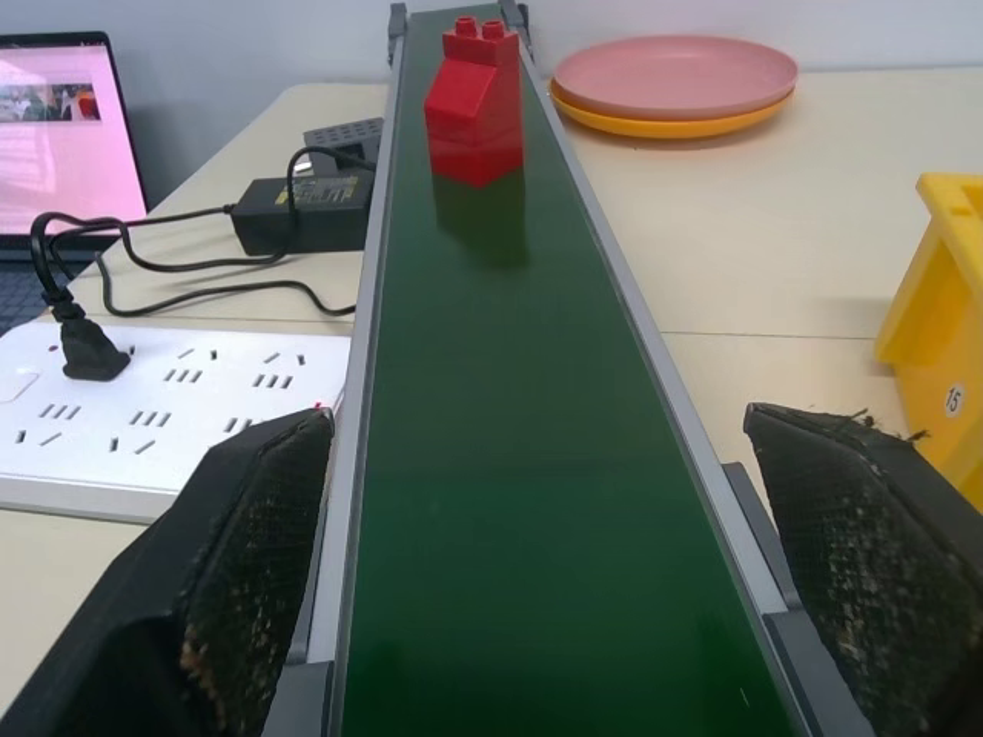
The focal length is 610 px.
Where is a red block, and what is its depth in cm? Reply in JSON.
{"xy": [472, 108], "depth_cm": 26.0}
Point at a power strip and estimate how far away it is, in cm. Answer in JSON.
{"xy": [89, 449], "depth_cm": 23.5}
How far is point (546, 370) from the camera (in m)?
0.178
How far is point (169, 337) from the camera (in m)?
0.286
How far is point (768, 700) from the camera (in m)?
0.106
